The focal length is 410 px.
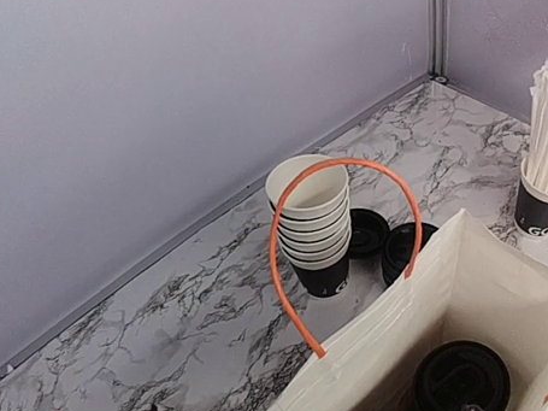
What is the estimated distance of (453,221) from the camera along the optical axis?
257 millimetres

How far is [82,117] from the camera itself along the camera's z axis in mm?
503

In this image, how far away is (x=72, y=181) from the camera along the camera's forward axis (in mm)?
538

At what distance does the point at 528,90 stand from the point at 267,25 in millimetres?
557

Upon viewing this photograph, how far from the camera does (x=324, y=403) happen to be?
25.4 cm

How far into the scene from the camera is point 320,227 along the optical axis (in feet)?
1.380

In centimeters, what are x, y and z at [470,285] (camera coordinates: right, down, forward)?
(15.8, 6.4, 29.8)

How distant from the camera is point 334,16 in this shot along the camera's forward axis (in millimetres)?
660

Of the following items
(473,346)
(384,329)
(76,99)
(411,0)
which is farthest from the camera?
(411,0)

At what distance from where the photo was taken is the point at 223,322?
1.816 feet

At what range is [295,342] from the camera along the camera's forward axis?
0.508 meters

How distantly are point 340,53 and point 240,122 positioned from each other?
0.763ft

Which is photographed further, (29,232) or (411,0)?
(411,0)

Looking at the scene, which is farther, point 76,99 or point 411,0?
point 411,0

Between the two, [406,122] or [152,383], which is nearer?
[152,383]

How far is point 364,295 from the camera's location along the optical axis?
53.2 cm

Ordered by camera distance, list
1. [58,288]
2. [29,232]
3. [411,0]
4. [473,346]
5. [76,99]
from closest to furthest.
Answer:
[473,346], [76,99], [29,232], [58,288], [411,0]

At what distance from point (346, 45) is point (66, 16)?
48.8cm

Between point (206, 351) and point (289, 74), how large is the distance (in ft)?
1.514

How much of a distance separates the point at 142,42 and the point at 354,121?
457mm

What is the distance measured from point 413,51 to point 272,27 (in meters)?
0.389

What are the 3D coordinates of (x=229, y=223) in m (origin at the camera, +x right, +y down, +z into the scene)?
(-0.075, 0.030, 0.682)

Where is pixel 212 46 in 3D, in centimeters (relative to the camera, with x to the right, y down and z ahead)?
(-9.3, -23.3, 56.5)
